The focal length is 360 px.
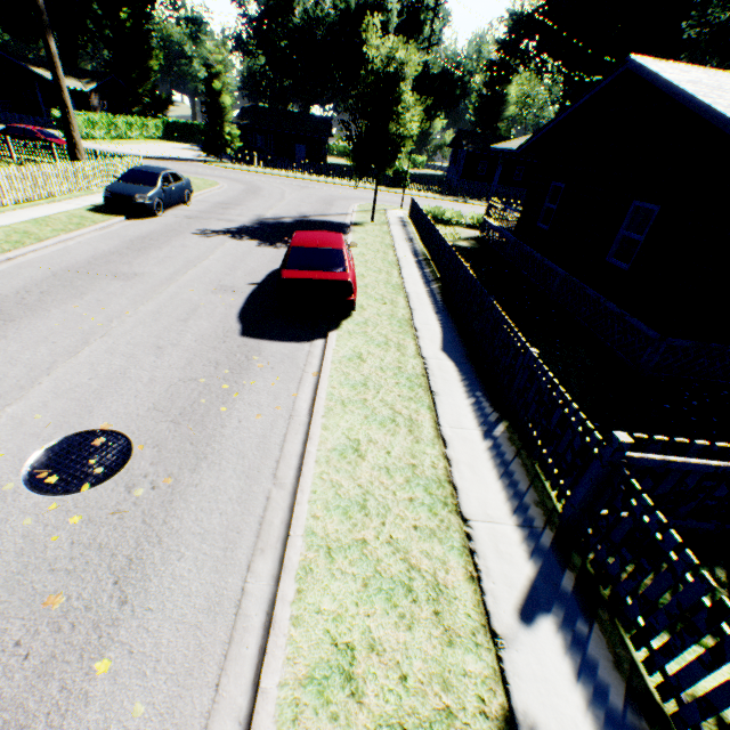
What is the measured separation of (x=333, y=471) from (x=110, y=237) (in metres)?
12.5

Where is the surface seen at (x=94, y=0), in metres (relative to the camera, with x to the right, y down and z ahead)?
(-33.31, -44.80, 44.88)

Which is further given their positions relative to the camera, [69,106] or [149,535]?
[69,106]

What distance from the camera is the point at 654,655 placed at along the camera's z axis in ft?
11.2

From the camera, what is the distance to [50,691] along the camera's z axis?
9.42 ft

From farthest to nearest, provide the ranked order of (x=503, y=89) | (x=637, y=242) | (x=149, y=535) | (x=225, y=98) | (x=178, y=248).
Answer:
(x=503, y=89)
(x=225, y=98)
(x=637, y=242)
(x=178, y=248)
(x=149, y=535)

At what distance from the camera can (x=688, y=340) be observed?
8344 millimetres

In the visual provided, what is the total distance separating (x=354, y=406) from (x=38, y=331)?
635cm

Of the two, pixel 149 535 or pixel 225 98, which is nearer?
pixel 149 535

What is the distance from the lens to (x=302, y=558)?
3918mm

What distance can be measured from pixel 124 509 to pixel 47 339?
15.4ft

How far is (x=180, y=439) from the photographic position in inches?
206

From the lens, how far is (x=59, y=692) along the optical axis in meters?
2.87

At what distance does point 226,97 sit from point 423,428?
4006 cm

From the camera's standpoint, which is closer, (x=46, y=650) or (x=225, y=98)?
(x=46, y=650)

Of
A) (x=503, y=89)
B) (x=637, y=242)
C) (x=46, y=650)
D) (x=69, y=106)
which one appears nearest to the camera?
(x=46, y=650)

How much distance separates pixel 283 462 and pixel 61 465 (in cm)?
274

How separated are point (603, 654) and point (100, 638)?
4.65 metres

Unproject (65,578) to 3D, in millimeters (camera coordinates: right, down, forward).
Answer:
(-2910, 2078, 3547)

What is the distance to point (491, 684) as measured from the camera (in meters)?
3.20

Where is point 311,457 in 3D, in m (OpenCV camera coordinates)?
(-0.75, 1.31, 5.13)

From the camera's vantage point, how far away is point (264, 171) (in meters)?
34.2

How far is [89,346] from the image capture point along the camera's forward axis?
22.6 feet
